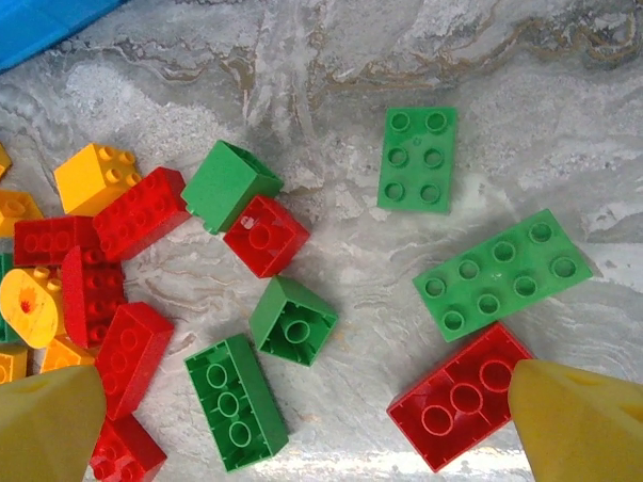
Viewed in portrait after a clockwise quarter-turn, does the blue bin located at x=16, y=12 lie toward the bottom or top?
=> top
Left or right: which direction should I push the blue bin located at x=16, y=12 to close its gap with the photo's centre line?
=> right
